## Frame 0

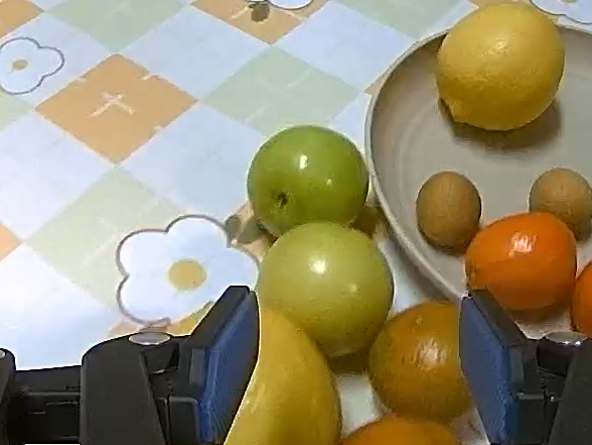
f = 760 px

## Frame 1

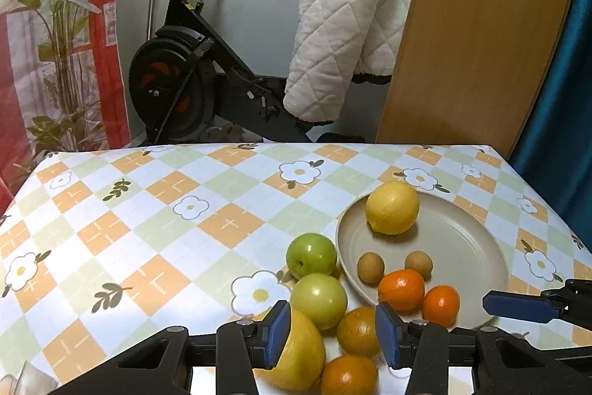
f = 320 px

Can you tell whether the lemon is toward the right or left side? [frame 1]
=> right
